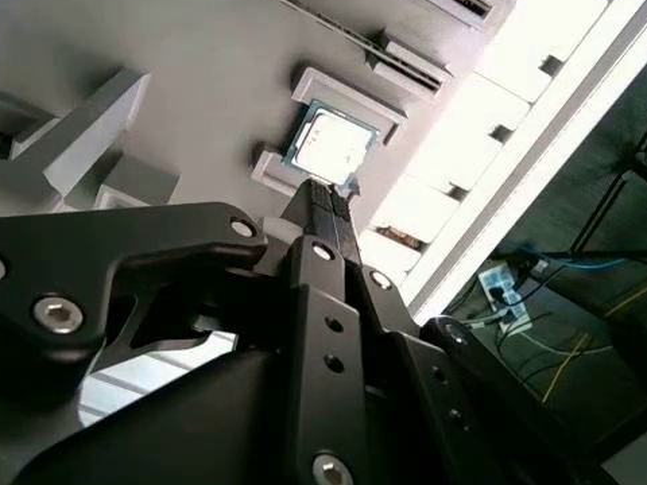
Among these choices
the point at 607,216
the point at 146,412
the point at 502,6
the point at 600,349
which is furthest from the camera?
the point at 600,349

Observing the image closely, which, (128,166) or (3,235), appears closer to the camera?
(3,235)

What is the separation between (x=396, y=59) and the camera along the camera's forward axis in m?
0.248

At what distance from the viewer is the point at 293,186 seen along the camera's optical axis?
0.945 feet

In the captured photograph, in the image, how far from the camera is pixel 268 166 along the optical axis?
0.281m

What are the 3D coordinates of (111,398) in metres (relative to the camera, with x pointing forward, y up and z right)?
(0.389, -0.118, -0.160)

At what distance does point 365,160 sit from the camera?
0.291m

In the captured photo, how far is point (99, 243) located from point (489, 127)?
25.2 cm

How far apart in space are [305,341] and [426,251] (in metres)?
0.257

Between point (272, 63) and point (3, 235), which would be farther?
point (272, 63)

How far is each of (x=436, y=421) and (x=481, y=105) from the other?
23.8 cm

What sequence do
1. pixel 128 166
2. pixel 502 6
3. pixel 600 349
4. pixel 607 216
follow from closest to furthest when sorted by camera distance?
pixel 502 6
pixel 128 166
pixel 607 216
pixel 600 349

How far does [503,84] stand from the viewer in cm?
28.3

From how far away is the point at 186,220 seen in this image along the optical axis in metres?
0.106

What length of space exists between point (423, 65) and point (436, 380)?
7.40 inches

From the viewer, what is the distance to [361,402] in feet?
0.263

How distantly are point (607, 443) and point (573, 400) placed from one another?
0.762 ft

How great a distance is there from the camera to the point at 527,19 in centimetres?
26.8

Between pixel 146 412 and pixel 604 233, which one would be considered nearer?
pixel 146 412

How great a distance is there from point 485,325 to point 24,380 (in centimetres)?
147.8

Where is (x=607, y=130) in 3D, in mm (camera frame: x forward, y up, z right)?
(1201, 244, 615)

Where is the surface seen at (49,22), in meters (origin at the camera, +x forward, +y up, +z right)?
(0.250, 0.107, -0.132)

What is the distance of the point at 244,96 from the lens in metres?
0.271
